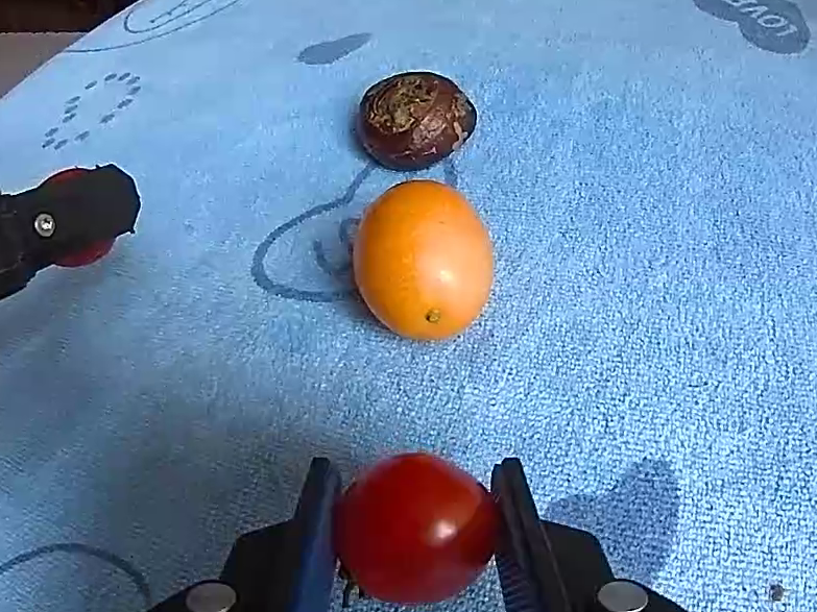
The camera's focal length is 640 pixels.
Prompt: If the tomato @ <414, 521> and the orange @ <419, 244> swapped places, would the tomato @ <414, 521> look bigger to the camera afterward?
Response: no

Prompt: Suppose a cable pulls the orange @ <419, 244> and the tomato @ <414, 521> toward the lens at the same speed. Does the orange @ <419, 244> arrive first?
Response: no

